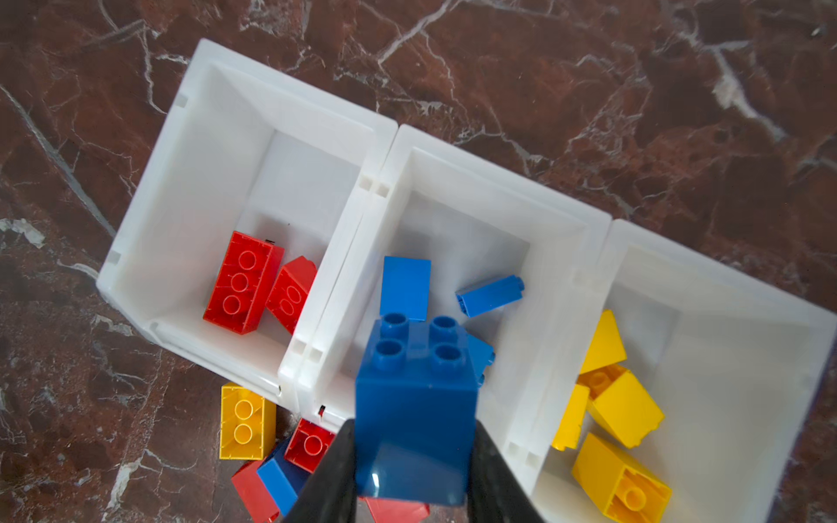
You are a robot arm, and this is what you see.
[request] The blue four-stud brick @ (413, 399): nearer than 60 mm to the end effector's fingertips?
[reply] Yes
